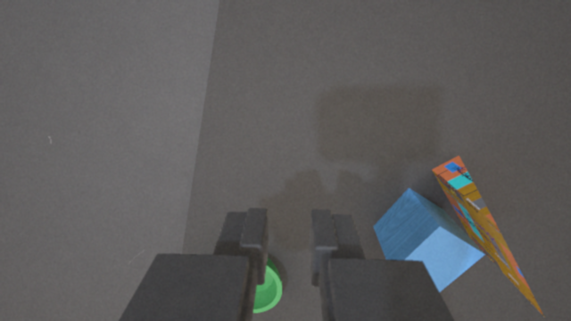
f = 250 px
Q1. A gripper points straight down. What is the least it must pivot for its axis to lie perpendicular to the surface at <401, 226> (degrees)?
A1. 90

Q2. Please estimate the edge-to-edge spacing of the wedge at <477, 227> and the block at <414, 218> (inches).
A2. 0.2

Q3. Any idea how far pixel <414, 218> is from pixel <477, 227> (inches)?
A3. 1.2

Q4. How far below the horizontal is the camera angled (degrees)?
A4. 69

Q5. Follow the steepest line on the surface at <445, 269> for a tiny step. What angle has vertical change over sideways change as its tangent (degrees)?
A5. 0

